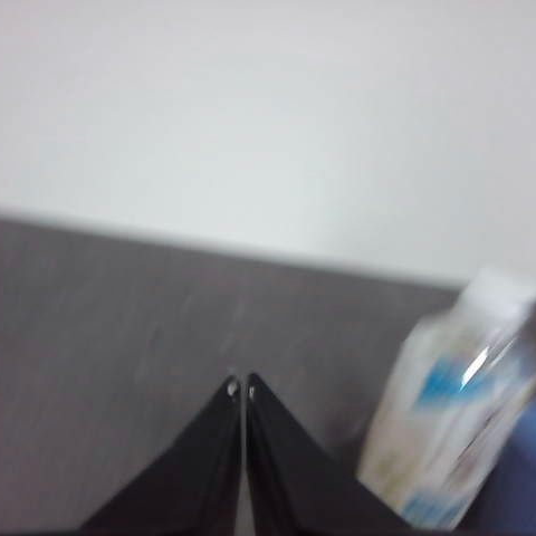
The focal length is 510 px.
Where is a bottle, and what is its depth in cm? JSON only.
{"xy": [467, 371], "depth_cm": 23.8}
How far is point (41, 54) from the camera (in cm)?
65.6
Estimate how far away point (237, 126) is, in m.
0.71
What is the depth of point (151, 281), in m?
0.67
